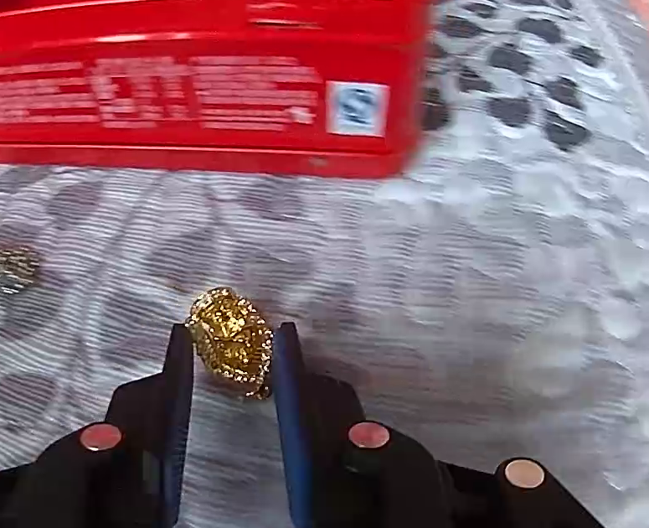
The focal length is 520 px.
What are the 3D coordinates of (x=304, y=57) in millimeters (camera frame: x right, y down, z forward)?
(-4, -56, 133)

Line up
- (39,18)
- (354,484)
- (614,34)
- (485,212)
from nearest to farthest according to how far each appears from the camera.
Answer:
1. (354,484)
2. (39,18)
3. (485,212)
4. (614,34)

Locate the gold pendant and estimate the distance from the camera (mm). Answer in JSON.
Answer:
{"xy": [230, 344], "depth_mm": 124}

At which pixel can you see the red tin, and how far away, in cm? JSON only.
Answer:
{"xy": [149, 30], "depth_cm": 12.6}

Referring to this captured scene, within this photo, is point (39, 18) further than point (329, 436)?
Yes

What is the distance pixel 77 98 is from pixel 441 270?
12.7cm

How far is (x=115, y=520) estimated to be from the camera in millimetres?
66

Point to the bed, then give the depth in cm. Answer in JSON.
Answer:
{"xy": [526, 307], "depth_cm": 14.5}

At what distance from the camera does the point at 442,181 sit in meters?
0.173

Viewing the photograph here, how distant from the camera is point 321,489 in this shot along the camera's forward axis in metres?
0.074

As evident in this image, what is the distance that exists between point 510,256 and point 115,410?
12.1 cm

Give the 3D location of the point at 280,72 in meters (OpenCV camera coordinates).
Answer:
(-0.012, -0.054, 0.138)

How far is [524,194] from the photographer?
17.0 cm

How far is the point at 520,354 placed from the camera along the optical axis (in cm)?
13.7

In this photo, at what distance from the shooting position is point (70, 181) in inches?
6.71

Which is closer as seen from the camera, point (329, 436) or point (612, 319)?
point (329, 436)

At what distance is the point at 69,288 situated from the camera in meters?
0.146

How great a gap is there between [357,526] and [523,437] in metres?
0.071

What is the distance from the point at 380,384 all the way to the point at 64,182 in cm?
13.2

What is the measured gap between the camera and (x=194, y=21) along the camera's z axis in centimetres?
12.4
